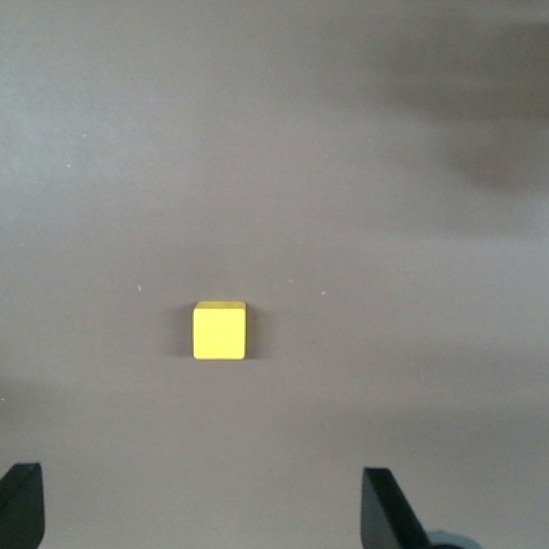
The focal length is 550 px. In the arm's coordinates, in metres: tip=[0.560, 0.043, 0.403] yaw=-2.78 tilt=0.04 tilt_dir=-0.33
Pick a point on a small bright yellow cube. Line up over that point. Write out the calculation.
Small bright yellow cube: pixel (219, 322)
Where the gripper would land: (240, 311)
Offset right in the image ≈ -0.021 m
Offset up in the image ≈ -0.009 m
Image right, in the arm's axes = (cos(yaw), sin(yaw)) = (cos(-2.78), sin(-2.78)) = (-0.935, -0.354)
Image up, in the arm's axes = (-sin(yaw), cos(yaw)) = (0.354, -0.935)
Move = offset right * image right + offset up * image up = -0.021 * (-0.935, -0.354) + (-0.009) * (0.354, -0.935) = (0.016, 0.016) m
Target = tip + move = (0.560, 0.043) + (0.016, 0.016) = (0.576, 0.059) m
Distance to move = sqrt(0.016^2 + 0.016^2) = 0.023 m
Lined up before moving (within 0.02 m)? 0.023 >= 0.02, so no
